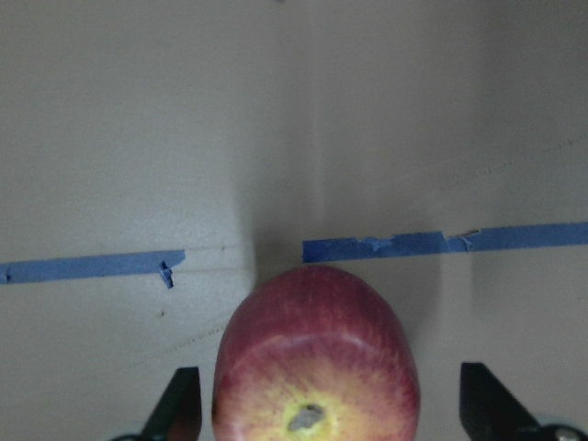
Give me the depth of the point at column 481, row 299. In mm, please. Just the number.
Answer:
183
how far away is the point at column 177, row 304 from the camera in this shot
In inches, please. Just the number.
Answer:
7.4
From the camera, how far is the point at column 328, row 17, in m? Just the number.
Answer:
0.160
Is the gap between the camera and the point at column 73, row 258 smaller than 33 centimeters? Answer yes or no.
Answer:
yes
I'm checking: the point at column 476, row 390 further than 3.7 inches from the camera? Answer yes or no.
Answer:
yes
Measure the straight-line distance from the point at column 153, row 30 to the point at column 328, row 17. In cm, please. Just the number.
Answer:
6.7
